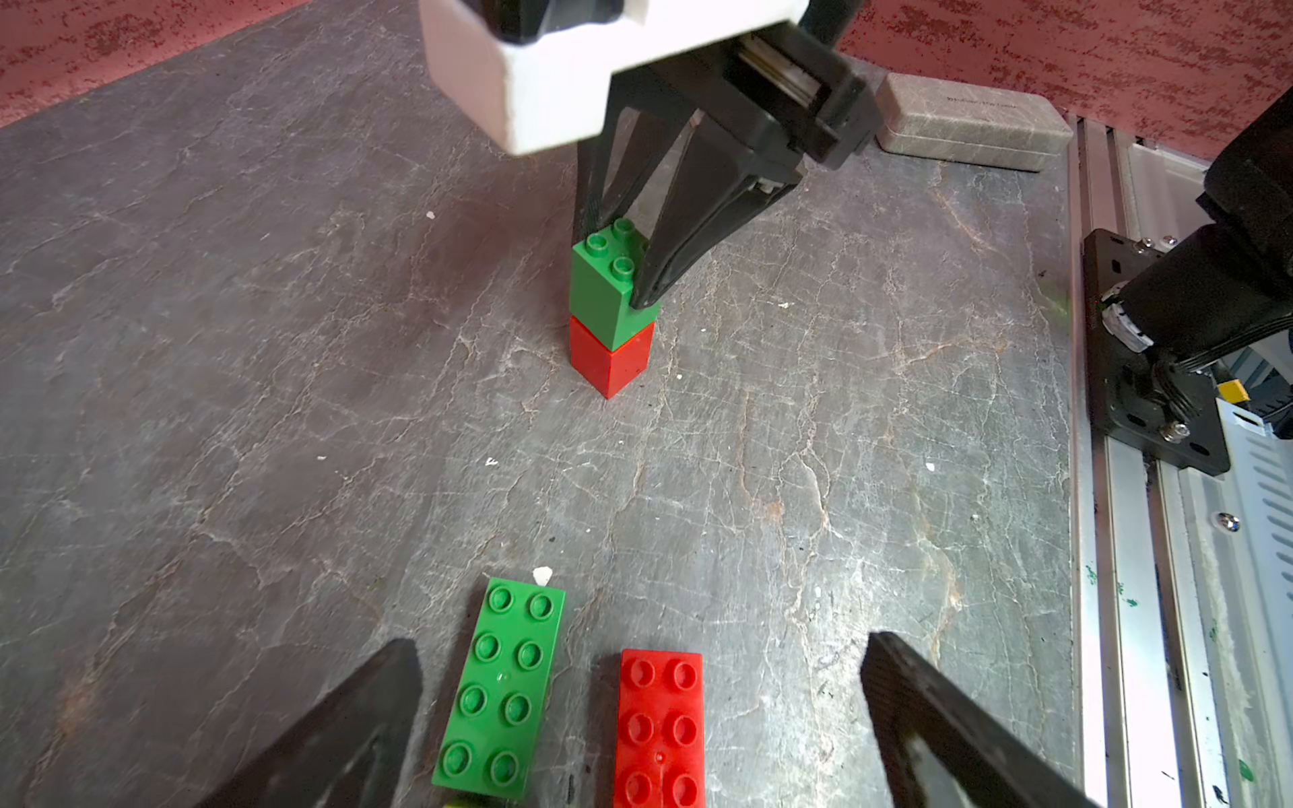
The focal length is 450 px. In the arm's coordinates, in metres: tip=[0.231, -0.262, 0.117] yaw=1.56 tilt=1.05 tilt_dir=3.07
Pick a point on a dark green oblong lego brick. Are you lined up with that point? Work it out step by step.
Dark green oblong lego brick: pixel (608, 254)
Where the gripper would land if lowered vertically: (619, 683)
Gap right in the picture ≈ -0.012 m
Gap up in the picture ≈ 0.146 m
Picture right, in the arm's axes = (cos(yaw), sin(yaw)) = (cos(1.56), sin(1.56)) = (0.011, 1.000)
Picture up, in the arm's axes = (-sin(yaw), cos(yaw)) = (-1.000, 0.011)
Move = gap right × picture right + gap up × picture up = -0.012 × (0.011, 1.000) + 0.146 × (-1.000, 0.011) = (-0.146, -0.010) m
Goal = tip + move = (0.231, -0.262) + (-0.146, -0.010) = (0.085, -0.272) m
Distance to move = √((-0.146)² + (-0.010)²) = 0.146 m
Lined up (within 0.02 m)? 0.146 ≥ 0.02, so no
